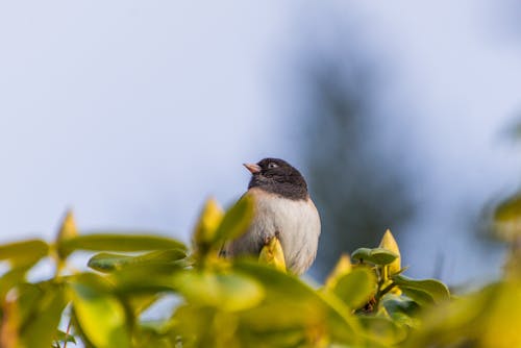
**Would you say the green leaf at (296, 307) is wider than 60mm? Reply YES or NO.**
NO.

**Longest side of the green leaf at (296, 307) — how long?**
105mm.

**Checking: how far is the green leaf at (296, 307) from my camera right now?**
1104mm.

